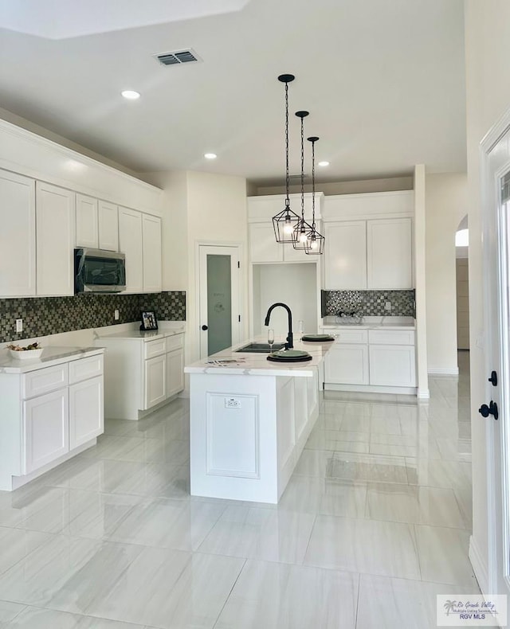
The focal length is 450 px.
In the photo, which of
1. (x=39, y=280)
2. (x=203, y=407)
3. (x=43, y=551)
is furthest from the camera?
(x=39, y=280)

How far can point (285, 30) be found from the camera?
9.07 feet

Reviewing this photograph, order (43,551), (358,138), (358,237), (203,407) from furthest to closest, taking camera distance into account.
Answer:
(358,237), (358,138), (203,407), (43,551)

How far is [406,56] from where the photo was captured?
122 inches

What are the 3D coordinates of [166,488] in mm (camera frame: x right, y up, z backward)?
(-642, -1257, -3240)

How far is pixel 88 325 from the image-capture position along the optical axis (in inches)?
194

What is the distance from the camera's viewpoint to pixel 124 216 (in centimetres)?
505

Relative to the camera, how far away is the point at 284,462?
3191 millimetres

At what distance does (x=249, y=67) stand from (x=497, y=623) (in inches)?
138

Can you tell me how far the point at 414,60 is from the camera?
3156 mm

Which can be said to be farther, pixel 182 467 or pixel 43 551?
pixel 182 467

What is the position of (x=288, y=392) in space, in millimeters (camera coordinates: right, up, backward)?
(256, -587, -3391)

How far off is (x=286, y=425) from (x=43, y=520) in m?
1.70

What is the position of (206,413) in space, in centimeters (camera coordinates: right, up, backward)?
(-33, -68, -309)

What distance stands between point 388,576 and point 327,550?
0.35 metres

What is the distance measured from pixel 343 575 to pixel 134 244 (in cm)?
414

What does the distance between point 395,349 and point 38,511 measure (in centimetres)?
447

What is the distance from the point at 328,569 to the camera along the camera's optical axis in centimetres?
226

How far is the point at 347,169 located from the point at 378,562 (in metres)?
4.95

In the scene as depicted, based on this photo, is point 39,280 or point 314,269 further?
point 314,269

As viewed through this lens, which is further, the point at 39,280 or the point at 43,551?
the point at 39,280

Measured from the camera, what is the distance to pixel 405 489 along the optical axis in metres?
3.18

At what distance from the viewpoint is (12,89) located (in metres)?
3.49
